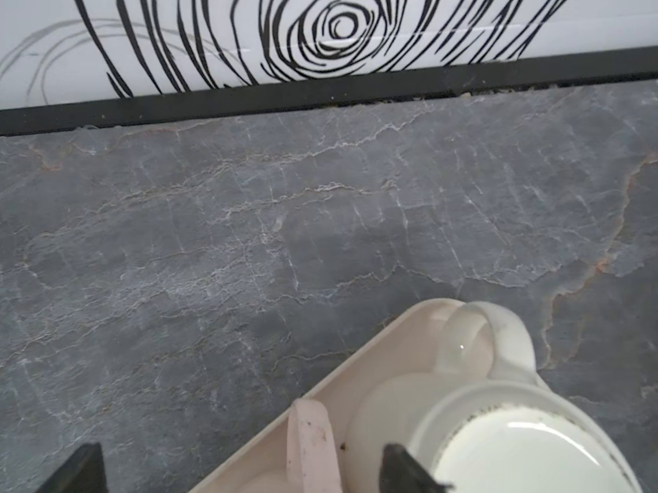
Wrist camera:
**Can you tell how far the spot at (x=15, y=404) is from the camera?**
18.1 cm

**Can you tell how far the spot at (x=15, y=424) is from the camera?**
17.8 cm

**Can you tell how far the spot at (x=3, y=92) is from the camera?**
23.0 cm

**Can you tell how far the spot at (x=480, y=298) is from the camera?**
25.2 cm

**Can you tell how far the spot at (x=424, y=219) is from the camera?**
25.9 cm

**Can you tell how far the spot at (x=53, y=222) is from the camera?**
20.9 cm

